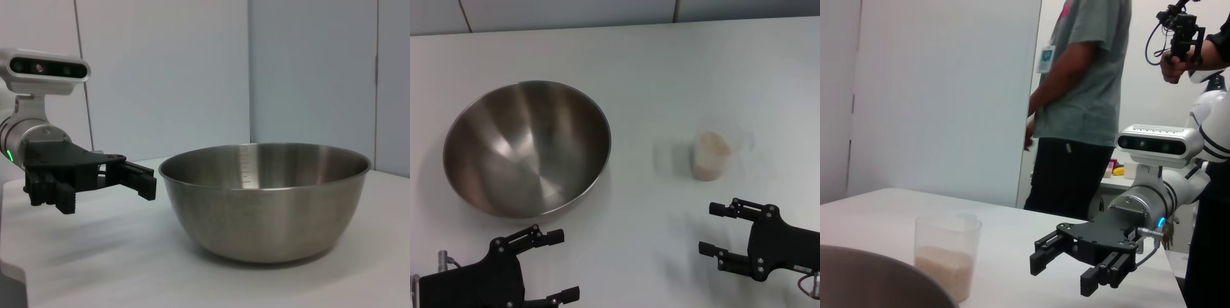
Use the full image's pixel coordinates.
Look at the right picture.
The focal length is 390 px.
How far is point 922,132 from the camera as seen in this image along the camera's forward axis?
0.856 m

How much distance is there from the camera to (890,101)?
33.70 inches

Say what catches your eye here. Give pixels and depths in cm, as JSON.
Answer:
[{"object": "person", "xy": [1079, 103], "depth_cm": 100.5}, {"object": "cup", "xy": [946, 257], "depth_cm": 36.7}]

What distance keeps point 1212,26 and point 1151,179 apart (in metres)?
1.857

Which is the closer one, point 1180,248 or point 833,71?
point 833,71

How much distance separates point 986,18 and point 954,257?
0.582 metres

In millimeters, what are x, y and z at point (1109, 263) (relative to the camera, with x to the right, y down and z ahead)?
(70, 86, 310)

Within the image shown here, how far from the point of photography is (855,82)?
0.857m

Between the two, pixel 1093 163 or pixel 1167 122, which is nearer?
pixel 1093 163

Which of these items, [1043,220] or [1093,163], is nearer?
[1043,220]

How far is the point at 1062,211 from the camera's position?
104.4 centimetres

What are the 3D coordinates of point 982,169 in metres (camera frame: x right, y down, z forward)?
(-0.083, 0.031, 0.849)

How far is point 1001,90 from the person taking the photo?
823mm

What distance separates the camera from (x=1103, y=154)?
3.372ft

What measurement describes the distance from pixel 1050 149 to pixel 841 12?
0.571 meters

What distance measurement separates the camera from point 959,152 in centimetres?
85.1

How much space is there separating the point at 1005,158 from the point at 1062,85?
0.913 feet

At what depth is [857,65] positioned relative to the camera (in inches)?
33.62
